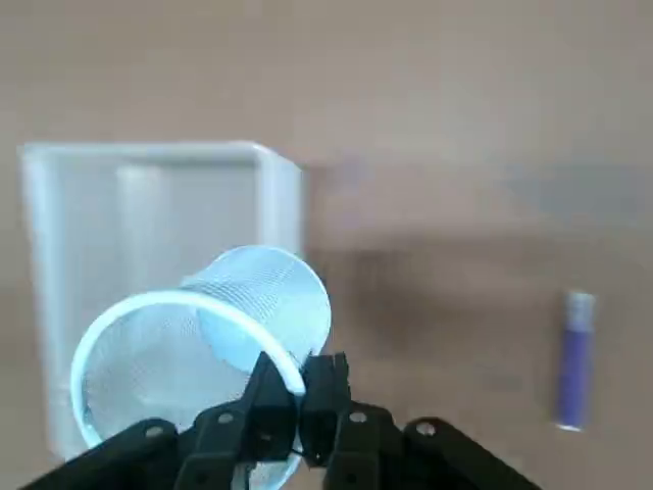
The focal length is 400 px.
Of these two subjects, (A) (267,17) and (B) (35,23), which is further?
(B) (35,23)

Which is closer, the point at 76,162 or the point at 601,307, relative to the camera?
the point at 601,307

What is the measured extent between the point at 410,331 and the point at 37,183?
38.7 centimetres

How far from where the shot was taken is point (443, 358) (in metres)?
0.395

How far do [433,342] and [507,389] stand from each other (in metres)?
0.084

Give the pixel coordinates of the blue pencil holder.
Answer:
(261,301)

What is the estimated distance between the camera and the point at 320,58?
38.1cm

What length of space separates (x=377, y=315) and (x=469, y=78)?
0.241 metres

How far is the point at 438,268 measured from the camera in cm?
38.3

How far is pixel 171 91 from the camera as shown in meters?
0.424

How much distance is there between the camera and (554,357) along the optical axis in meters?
0.369

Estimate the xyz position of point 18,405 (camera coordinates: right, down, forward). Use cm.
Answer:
(-44.0, 22.2, 55.4)

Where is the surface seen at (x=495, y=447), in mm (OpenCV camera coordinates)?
(168, 201, 397)

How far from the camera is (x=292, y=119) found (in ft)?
1.301

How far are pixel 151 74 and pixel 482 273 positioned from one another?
40.4cm

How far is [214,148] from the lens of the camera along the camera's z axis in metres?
0.308

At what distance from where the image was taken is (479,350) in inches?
15.18

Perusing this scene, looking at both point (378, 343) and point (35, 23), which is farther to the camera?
point (35, 23)
